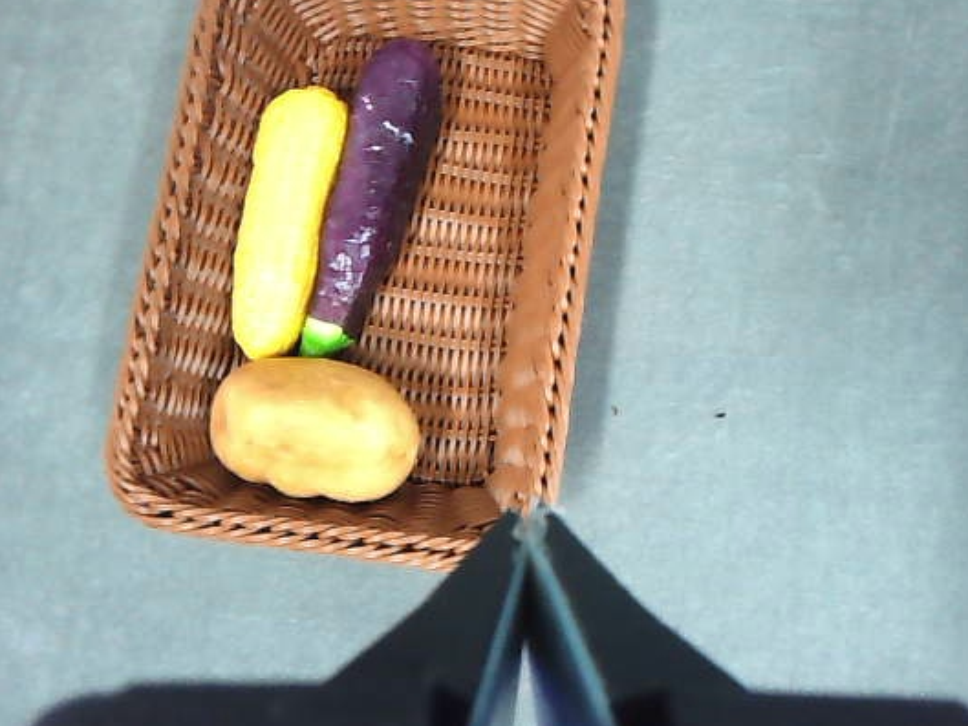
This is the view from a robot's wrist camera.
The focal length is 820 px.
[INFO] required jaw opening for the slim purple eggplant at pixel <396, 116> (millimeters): 39
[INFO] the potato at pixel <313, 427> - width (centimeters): 6
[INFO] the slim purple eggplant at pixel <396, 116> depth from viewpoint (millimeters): 383
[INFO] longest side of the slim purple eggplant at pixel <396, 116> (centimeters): 15
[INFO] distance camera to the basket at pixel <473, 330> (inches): 16
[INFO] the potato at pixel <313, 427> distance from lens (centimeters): 35
